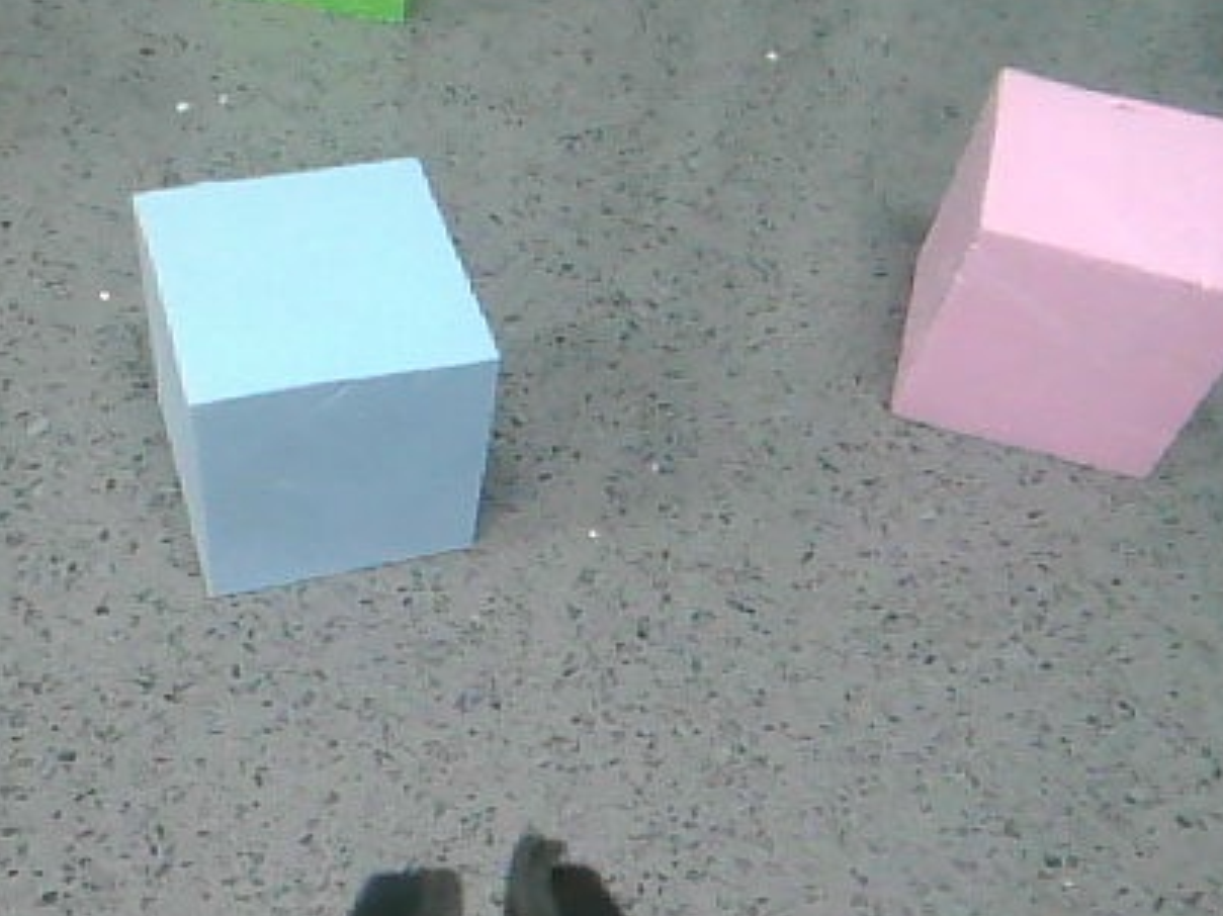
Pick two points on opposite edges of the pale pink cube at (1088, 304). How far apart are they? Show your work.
Actual span ≈ 8.1 cm
Edge pixels: (1052, 452), (1139, 102)
Apparent span = sqrt((1139 - 1052)^2 + (452 - 102)^2) = 361 px
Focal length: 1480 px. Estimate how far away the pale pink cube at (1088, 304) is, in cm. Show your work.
Depth = focal length * actual span / apparent span = 1480 * 8.1 / 361 = 33.2 cm
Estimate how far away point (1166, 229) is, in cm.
32.2
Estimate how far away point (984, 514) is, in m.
0.351
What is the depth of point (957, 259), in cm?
33.4
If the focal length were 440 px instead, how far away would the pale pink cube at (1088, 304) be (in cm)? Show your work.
Depth = focal length * actual span / apparent span = 440 * 8.1 / 361 = 9.9 cm
